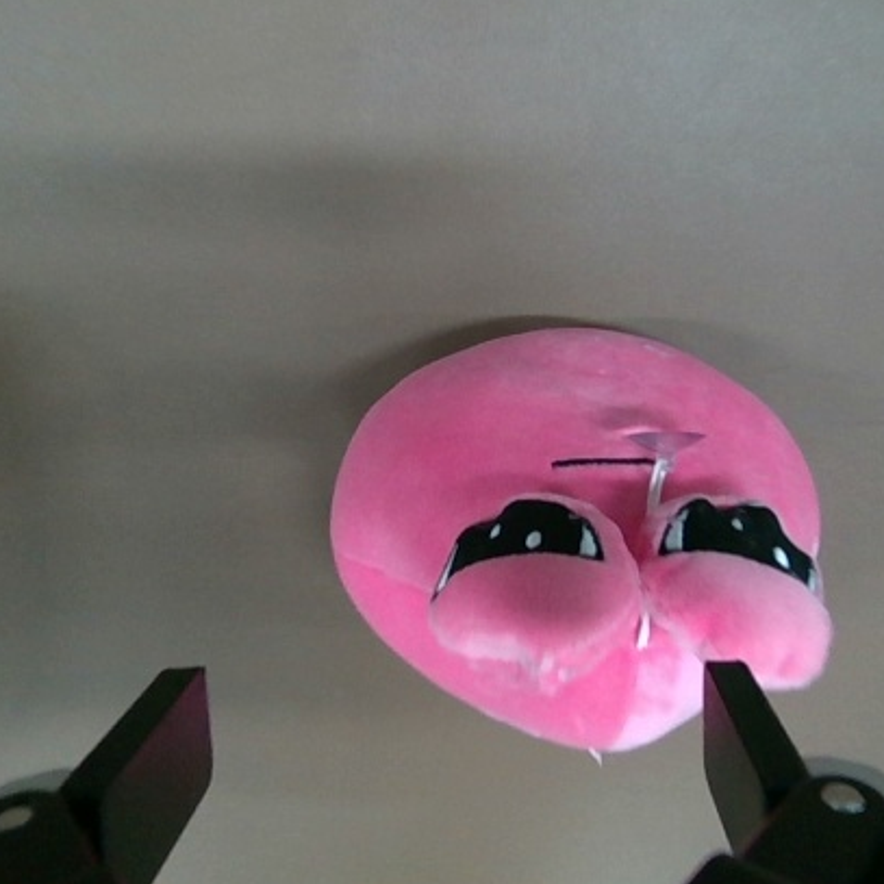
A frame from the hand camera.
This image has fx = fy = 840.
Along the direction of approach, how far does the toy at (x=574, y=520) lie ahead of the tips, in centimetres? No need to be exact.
7 cm.
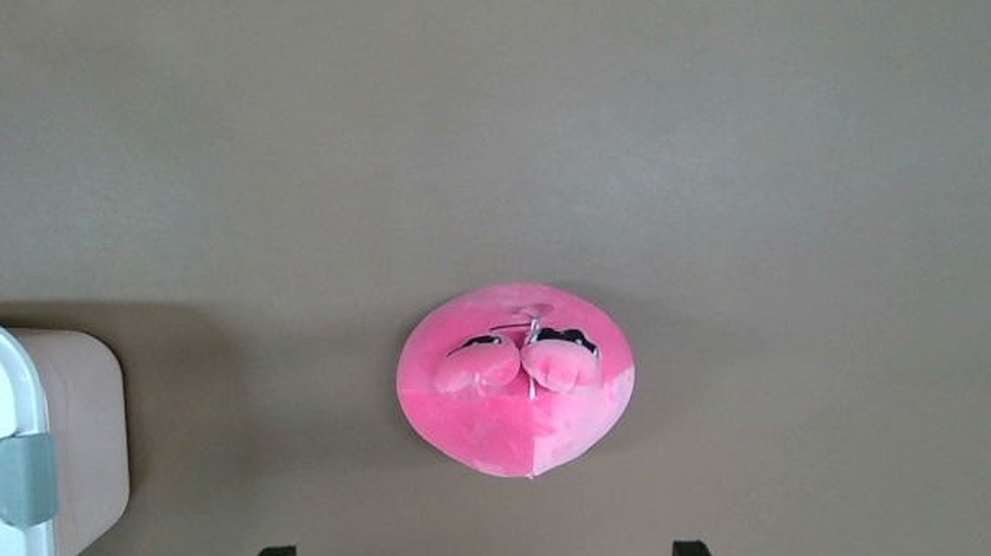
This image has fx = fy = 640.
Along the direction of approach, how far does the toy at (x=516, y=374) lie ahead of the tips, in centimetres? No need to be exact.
26 cm.
